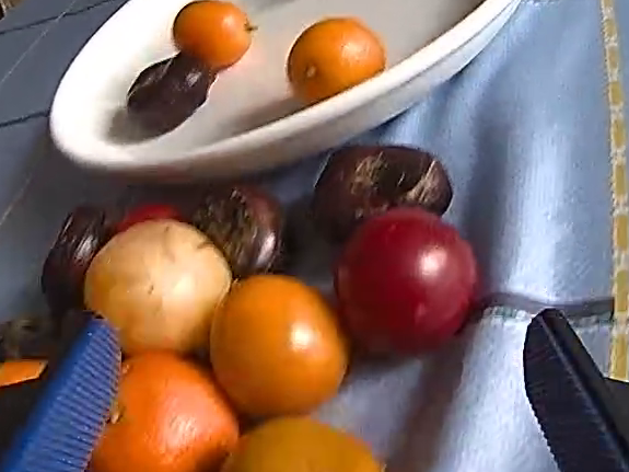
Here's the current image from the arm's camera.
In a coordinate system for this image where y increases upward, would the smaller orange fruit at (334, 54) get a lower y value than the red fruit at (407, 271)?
no
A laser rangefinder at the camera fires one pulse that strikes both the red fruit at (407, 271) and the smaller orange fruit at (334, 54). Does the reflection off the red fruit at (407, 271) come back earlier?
yes
